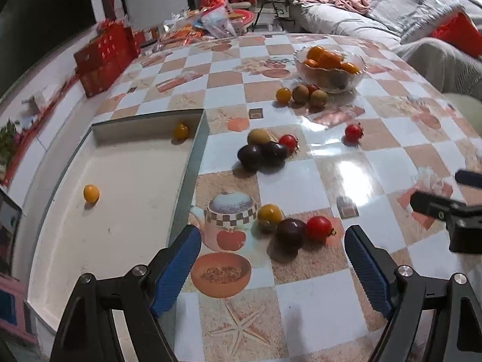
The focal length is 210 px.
### If this image were projected onto a see-through screen, is the red tomato at (318, 226) on the left or right for viewers on the projector's side?
right

### With col = int(2 * x / width), which index would the red tomato at (318, 226) get, column 0 or column 1?
column 1

### Reading the picture upward from its lower edge, which comes last, the dark purple fruit at (250, 156) or the red tomato at (318, 226)?
the dark purple fruit

### From the camera's viewpoint, on which side of the dark purple fruit at (250, 156) is the small round orange fruit at (94, 196) located: left or right?
left

### If the photo were rotated 180 degrees, would the dark purple fruit at (250, 156) be to the right or left of the small round orange fruit at (94, 196)?
left

